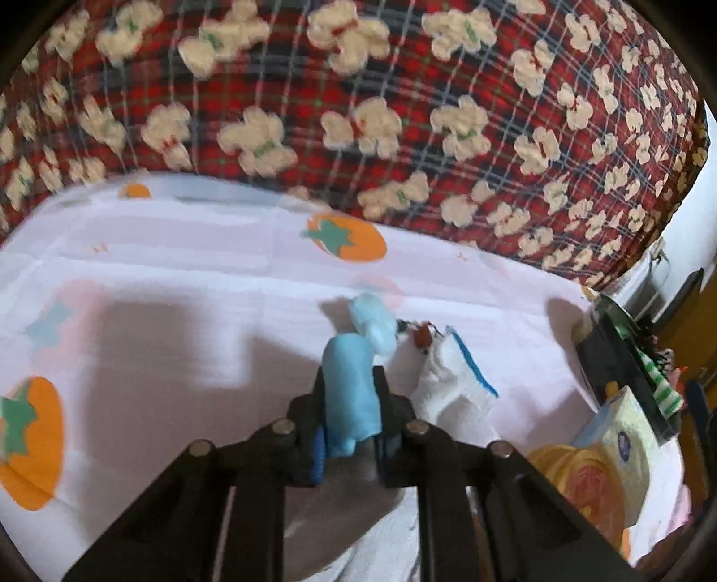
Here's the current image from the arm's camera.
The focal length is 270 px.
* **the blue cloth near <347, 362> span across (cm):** 1.6
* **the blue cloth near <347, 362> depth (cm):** 8.3
